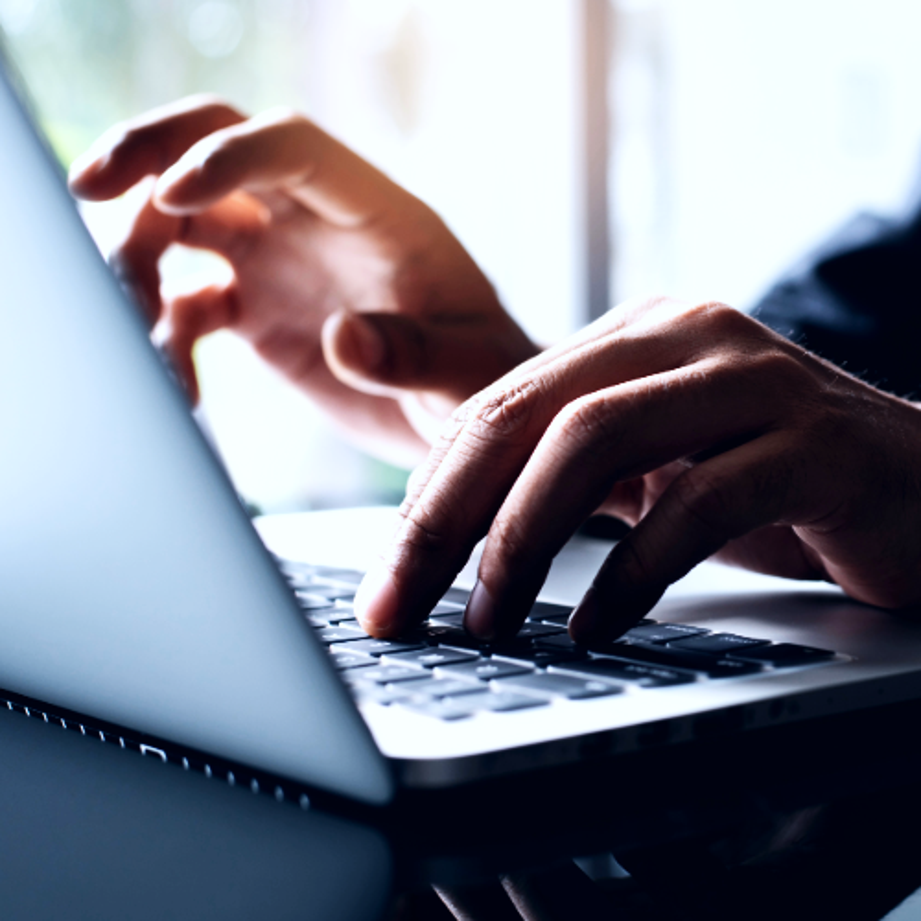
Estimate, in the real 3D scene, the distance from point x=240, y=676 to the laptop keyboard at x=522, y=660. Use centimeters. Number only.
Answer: 9.7
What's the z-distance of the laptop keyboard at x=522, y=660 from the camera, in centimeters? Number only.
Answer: 40.0
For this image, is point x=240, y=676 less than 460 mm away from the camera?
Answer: Yes
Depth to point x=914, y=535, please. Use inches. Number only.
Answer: 18.3
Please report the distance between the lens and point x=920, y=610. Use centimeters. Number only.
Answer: 47.5
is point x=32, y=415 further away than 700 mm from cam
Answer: No
